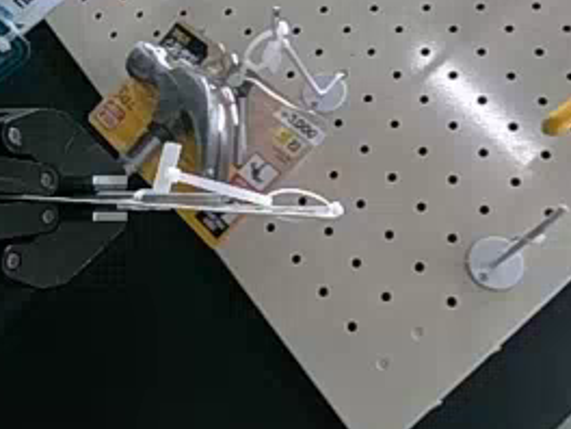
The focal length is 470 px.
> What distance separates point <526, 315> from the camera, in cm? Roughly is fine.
28 cm.
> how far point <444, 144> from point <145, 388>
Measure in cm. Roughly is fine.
27 cm.
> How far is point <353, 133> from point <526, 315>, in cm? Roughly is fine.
17 cm.
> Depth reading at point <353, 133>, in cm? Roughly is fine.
34 cm.
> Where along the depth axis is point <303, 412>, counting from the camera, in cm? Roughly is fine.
30 cm.
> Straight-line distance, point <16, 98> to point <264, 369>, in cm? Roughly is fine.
32 cm.
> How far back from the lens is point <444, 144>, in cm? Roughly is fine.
32 cm.
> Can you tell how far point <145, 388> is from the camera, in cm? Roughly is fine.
33 cm.
